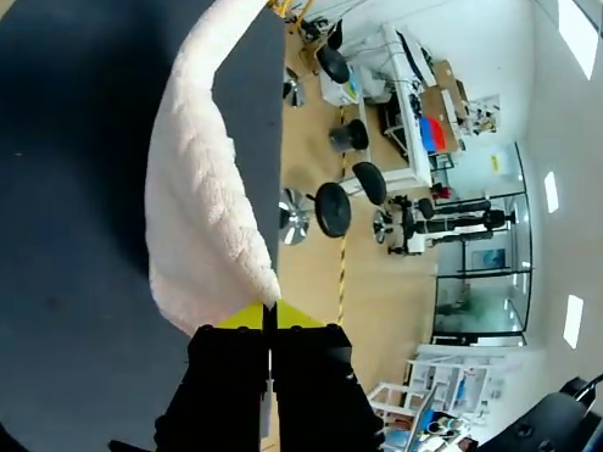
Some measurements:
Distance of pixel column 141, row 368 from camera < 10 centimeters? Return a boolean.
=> False
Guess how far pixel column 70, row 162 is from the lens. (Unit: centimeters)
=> 23.9
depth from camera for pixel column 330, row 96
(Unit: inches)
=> 74.5
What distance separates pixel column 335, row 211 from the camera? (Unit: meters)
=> 1.323
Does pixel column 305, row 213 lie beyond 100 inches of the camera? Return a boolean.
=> False
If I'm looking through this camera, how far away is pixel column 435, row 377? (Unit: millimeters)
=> 2667
